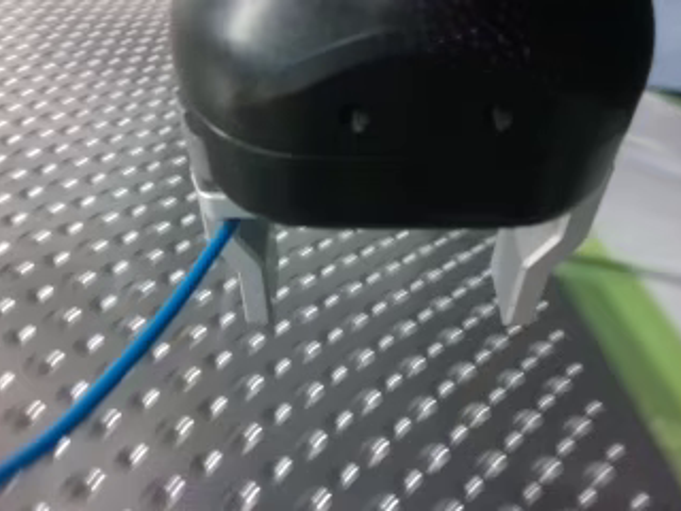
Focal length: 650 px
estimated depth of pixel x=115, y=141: 312 millimeters.
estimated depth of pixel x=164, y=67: 408 millimeters.
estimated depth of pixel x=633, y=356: 279 millimeters.
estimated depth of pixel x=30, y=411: 177 millimeters.
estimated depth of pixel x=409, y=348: 242 millimeters.
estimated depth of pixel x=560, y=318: 288 millimeters.
